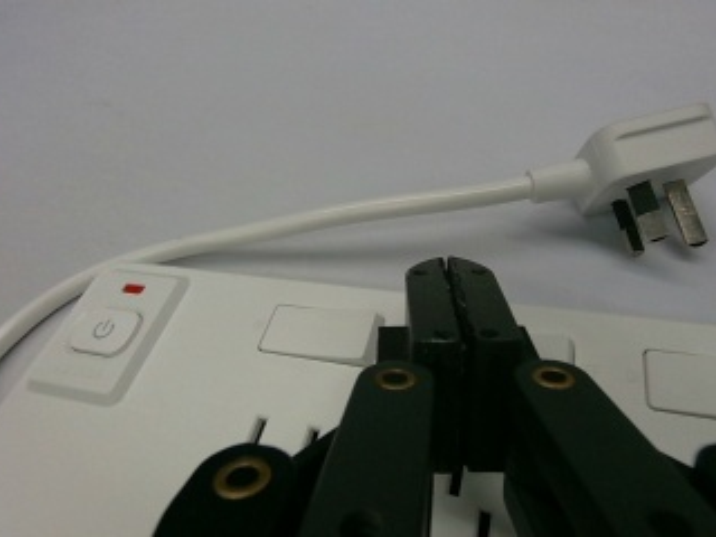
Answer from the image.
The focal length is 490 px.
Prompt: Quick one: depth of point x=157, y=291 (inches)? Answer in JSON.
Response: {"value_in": 5.4}

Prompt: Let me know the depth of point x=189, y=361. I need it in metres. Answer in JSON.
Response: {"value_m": 0.123}

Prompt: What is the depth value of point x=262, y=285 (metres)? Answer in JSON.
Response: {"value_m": 0.133}

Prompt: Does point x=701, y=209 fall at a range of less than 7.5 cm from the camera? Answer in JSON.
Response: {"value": false}

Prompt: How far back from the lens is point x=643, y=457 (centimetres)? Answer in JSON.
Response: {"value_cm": 5.1}

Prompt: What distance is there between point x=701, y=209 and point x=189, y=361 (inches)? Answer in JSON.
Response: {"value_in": 6.3}

